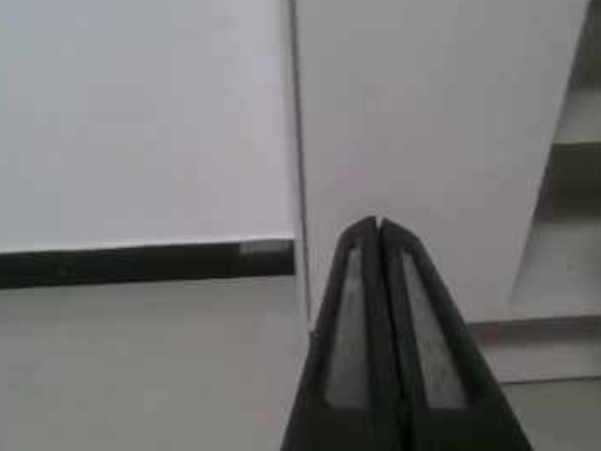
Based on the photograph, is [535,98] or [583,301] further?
[583,301]

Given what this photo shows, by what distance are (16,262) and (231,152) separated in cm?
34.0

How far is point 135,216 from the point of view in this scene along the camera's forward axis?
2.492ft

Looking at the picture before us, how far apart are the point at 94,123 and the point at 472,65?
0.461 m

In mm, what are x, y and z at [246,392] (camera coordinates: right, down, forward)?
(-67, 204, 673)

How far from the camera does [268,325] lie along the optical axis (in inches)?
29.37

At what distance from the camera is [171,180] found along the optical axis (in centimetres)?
73.5

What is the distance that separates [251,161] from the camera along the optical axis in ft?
2.379

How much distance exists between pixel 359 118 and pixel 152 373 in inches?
17.11

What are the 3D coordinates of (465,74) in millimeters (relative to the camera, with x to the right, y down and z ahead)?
(129, -119, 438)

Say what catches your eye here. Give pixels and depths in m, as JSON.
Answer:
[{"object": "shut door", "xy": [436, 120], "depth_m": 0.459}]

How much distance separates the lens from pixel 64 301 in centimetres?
78.9

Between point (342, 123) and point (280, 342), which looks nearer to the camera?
point (342, 123)

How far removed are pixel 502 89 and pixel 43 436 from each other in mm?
610

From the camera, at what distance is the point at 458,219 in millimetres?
517

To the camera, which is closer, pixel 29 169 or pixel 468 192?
pixel 468 192

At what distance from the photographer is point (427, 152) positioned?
0.475 meters

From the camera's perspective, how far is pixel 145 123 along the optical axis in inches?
27.32
